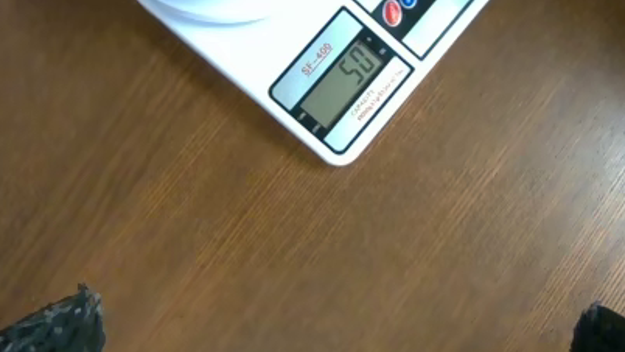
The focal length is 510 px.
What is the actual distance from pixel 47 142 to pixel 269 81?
5.47 inches

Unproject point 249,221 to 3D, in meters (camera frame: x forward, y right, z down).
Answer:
(0.300, -0.036, 0.026)

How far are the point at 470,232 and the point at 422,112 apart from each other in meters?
0.077

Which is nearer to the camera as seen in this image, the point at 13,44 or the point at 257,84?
the point at 257,84

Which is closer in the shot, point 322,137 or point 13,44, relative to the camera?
point 322,137

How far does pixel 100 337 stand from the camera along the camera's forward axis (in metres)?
0.101

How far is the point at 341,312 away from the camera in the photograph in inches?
11.62

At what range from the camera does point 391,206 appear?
0.980 ft

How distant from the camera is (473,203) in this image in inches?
11.71

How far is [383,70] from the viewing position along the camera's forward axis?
288mm

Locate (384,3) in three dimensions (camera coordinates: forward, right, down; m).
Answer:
(0.288, 0.042, -0.100)

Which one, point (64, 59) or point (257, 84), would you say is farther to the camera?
point (64, 59)

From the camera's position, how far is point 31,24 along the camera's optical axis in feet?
1.029

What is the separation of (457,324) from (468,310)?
1.0 centimetres

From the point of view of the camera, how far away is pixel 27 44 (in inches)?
12.32

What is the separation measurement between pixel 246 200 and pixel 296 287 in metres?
0.058

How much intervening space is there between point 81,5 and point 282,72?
0.137 metres

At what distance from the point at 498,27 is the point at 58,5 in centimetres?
27.3

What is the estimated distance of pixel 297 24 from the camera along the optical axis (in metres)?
0.284

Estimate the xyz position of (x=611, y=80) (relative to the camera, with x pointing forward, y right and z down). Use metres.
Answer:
(0.300, 0.187, -0.060)

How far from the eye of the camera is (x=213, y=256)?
0.300 meters
